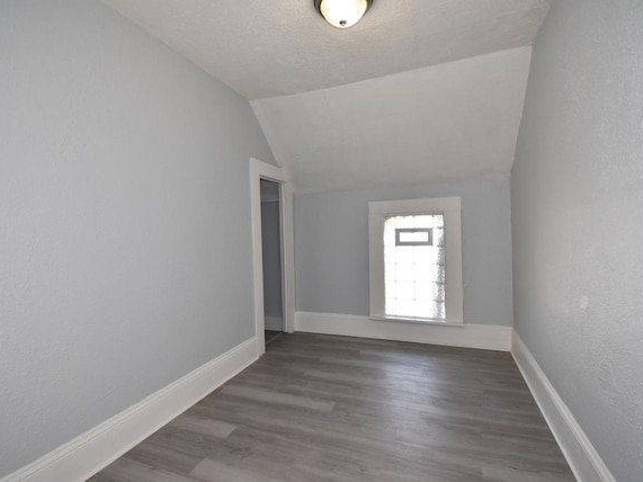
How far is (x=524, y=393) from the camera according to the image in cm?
227

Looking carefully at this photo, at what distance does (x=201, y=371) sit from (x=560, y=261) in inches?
99.7

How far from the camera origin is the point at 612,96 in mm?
1156

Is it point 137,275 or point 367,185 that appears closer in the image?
point 137,275

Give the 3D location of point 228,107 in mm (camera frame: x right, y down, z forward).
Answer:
(-849, -1206, 2610)

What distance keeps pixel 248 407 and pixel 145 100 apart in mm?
2234

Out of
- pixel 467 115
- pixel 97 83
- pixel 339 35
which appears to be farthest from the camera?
pixel 467 115

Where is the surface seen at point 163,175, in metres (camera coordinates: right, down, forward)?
(-1.09, -0.46, 1.98)

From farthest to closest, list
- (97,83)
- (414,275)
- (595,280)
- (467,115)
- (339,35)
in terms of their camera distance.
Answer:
(414,275) > (467,115) > (339,35) > (97,83) > (595,280)

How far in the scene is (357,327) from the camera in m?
3.60

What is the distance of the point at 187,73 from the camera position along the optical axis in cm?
218

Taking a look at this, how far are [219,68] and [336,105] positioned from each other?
107 cm

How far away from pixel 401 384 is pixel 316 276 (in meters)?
1.69

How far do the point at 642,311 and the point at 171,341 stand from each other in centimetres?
241

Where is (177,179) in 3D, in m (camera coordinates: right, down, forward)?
(-1.05, -0.45, 2.09)

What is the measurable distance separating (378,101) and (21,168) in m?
2.52

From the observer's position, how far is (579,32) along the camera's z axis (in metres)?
1.40

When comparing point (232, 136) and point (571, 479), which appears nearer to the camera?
point (571, 479)

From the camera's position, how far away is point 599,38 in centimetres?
123

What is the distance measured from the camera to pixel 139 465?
1.57 meters

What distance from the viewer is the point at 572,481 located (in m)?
1.46

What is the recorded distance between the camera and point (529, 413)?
79.4 inches

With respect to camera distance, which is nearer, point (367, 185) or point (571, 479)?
point (571, 479)
